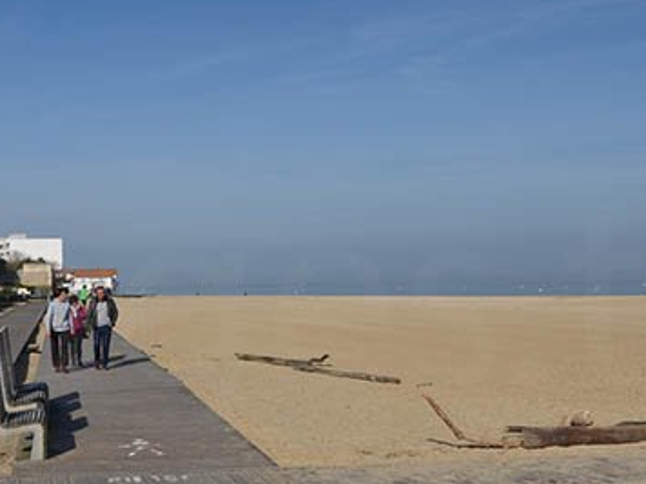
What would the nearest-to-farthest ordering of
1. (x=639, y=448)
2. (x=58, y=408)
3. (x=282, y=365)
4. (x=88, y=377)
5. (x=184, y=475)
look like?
(x=184, y=475) → (x=639, y=448) → (x=58, y=408) → (x=88, y=377) → (x=282, y=365)

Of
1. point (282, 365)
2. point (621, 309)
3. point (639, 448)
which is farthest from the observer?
point (621, 309)

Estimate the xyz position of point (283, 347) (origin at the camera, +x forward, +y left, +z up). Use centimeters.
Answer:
(2671, 118, -317)

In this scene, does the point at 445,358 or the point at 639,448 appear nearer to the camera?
the point at 639,448

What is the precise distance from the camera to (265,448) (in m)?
9.43

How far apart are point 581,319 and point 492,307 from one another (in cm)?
1879

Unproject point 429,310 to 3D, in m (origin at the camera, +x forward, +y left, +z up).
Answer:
(55.61, -6.53, -4.28)

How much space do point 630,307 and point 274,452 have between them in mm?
51023

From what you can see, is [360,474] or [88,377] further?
[88,377]

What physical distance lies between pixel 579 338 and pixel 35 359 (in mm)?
17420

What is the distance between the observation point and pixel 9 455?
9.02 meters

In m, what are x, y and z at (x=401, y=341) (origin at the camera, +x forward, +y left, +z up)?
(28.65, -2.51, -3.20)

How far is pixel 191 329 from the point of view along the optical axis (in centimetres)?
3616

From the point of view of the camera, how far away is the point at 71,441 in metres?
9.22

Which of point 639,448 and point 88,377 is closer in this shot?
point 639,448

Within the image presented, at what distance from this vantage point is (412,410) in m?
13.1

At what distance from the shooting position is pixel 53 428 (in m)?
10.1

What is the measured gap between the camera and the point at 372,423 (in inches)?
461

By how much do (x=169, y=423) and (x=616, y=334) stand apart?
24.1 meters

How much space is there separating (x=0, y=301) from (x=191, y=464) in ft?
204

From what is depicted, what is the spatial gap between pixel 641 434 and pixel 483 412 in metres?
3.46

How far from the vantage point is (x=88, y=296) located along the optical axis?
28874mm

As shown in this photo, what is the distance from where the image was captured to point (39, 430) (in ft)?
26.7
